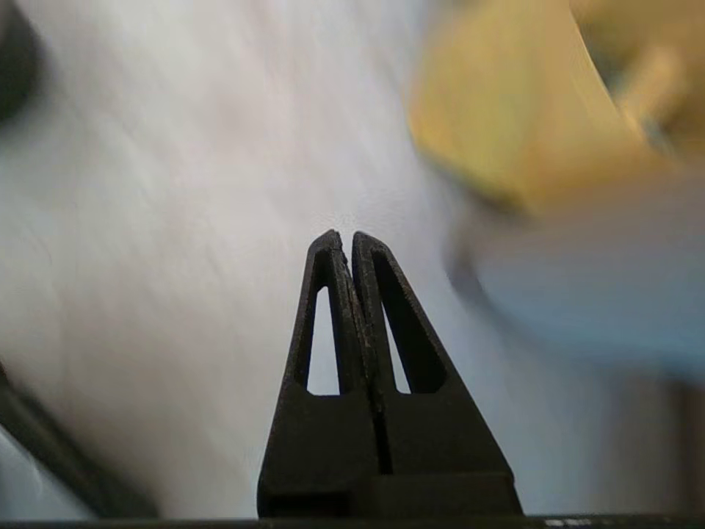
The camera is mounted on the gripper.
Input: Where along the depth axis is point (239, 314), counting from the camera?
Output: 25 in
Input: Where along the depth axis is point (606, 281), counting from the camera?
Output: 17 in
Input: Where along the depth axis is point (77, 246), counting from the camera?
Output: 23 in
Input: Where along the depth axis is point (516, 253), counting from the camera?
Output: 21 in
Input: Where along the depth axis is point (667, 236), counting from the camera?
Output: 14 in
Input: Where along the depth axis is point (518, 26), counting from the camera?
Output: 20 in
